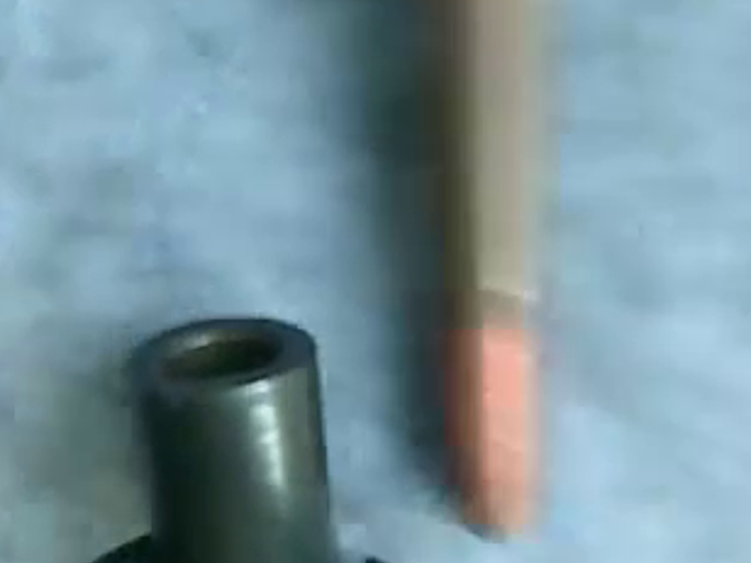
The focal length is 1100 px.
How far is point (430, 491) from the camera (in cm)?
11.9
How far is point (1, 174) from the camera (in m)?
0.105
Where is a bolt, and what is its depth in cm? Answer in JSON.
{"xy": [491, 147], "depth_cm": 9.3}
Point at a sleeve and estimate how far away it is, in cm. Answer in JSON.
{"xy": [232, 464], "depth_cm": 9.9}
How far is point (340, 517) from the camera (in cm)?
12.1
